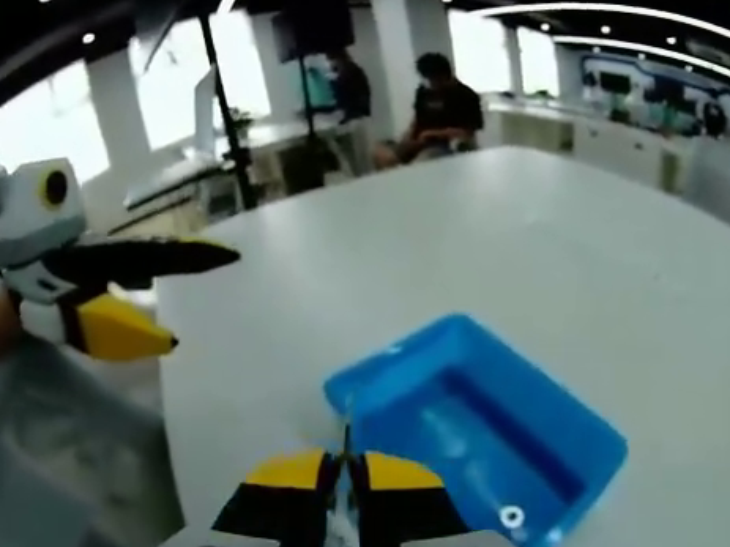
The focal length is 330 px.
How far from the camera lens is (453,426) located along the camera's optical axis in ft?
0.727

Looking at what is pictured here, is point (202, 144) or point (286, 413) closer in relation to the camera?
point (286, 413)

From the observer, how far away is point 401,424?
0.229 metres

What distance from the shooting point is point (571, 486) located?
0.513 feet

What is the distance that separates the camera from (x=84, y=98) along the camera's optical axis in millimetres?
2389

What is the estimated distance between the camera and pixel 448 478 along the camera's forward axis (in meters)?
0.186

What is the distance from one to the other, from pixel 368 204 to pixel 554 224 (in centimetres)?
35.0

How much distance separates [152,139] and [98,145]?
27.35 inches

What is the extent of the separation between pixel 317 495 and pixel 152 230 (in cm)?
373.9

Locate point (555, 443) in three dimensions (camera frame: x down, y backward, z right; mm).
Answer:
(112, -178, 132)

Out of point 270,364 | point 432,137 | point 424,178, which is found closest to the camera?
point 270,364

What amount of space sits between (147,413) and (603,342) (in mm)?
441

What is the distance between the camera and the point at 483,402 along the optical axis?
232mm

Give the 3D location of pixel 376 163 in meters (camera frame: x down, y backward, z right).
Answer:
(-0.788, -2.297, 0.086)

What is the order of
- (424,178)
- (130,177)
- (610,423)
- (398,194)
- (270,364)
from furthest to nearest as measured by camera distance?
(130,177) → (424,178) → (398,194) → (270,364) → (610,423)

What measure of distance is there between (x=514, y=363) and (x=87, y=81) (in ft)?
14.689

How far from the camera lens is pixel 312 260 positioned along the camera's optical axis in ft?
1.532

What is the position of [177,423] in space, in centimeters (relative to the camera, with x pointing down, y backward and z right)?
(13.2, -24.0, -16.5)

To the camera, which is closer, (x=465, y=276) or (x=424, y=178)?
(x=465, y=276)

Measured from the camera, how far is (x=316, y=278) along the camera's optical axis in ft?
1.400

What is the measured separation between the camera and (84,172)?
2.750m

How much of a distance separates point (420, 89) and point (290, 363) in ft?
6.984
